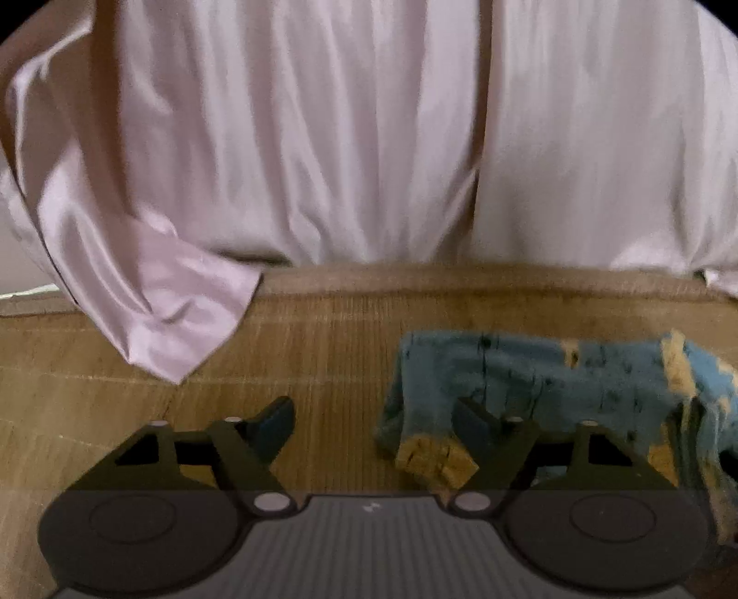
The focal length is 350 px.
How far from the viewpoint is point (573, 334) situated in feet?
0.861

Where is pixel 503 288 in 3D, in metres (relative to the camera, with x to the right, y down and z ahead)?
(0.122, -0.030, 0.310)

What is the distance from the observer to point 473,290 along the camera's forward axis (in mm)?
308

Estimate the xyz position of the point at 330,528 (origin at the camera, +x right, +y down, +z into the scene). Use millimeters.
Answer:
(-8, 36, 50)

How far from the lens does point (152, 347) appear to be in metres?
0.223

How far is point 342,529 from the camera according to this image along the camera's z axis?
0.162 ft

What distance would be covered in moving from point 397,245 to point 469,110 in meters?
0.160

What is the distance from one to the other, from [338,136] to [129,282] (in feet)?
0.725

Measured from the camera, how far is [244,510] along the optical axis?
5.3 centimetres

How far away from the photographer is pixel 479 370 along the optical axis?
20.2 centimetres

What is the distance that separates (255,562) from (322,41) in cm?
32.7

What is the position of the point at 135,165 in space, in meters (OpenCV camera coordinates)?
(-0.248, -0.157, 0.250)

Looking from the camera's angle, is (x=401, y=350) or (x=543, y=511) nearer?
(x=543, y=511)

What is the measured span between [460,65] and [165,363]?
357 mm

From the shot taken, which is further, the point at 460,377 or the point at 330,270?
the point at 330,270

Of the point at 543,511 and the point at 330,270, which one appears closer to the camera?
the point at 543,511

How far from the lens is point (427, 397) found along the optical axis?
0.185 metres

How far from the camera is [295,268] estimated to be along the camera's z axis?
1.078ft

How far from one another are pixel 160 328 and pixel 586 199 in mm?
432

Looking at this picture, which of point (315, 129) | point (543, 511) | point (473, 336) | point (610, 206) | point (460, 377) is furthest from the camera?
point (610, 206)

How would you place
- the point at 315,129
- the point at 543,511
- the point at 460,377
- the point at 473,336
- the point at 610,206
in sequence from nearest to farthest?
the point at 543,511, the point at 460,377, the point at 473,336, the point at 315,129, the point at 610,206

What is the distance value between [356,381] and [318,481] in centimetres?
7.7

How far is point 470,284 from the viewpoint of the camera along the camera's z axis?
313 millimetres
